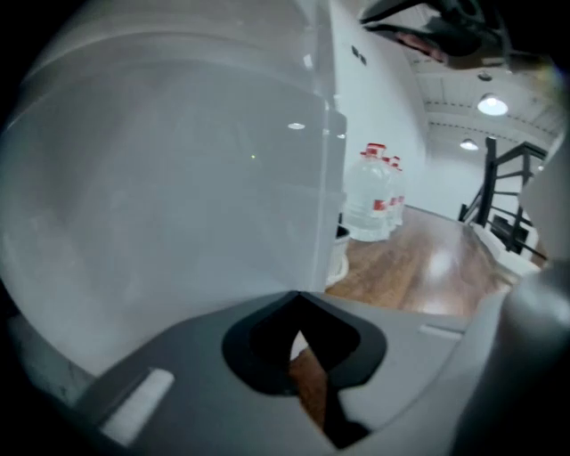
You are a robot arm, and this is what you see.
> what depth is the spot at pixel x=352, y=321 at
Somewhere near 6.1 cm.
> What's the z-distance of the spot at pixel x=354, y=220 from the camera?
That's 69.5 cm.
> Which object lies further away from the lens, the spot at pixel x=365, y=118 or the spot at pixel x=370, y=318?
The spot at pixel x=365, y=118 is further.
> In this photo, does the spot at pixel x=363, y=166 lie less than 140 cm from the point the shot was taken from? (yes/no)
yes
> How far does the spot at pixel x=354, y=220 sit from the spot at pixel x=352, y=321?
Estimated: 71.9 cm.
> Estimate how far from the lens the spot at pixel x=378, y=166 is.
Estimated at 60.1 cm.
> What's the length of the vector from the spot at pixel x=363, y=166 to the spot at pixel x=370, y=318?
About 75.3 cm, straight-line.
